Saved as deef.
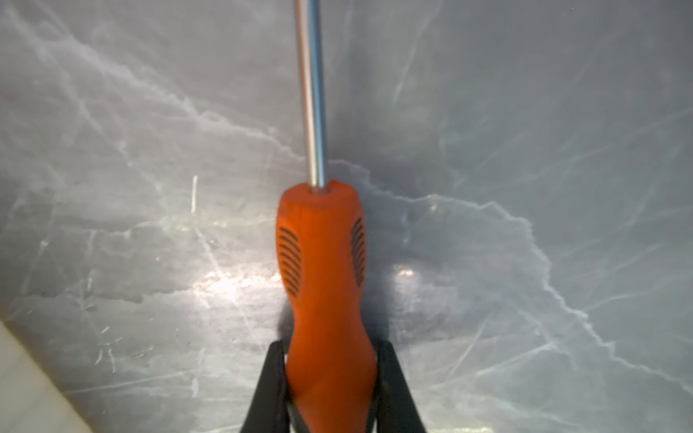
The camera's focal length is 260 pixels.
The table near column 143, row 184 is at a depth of 77 mm.
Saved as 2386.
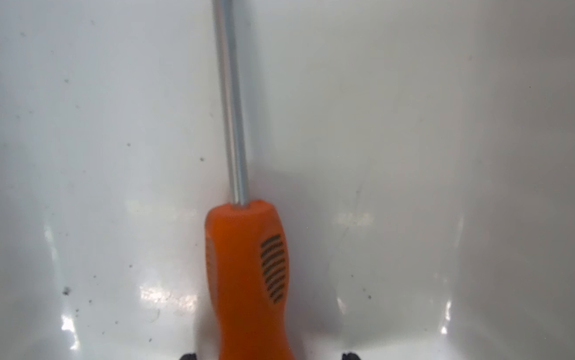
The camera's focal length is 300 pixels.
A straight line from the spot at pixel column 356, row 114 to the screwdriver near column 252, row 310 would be 58 mm long.
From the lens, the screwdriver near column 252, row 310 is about 76 mm away.
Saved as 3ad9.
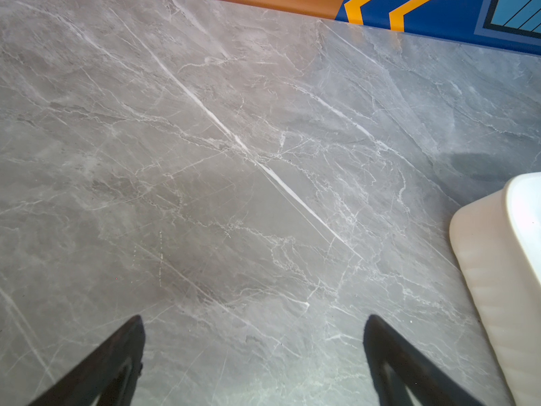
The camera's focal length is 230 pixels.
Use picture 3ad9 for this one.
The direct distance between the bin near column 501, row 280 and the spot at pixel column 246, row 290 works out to 220 mm.
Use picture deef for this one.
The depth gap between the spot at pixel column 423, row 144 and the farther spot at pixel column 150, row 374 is 39 mm.
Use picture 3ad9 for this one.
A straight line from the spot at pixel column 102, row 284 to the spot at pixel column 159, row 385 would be 79 mm long.
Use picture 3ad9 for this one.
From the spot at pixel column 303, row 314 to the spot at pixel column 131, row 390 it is 137 mm.
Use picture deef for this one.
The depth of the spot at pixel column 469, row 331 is 94 mm.
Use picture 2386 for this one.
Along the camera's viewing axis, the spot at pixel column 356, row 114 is 86 mm out.
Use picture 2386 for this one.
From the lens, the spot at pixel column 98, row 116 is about 80 mm away.
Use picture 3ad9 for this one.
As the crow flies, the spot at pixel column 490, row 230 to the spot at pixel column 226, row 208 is 237 mm.
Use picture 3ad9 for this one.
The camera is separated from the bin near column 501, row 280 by 206 mm.
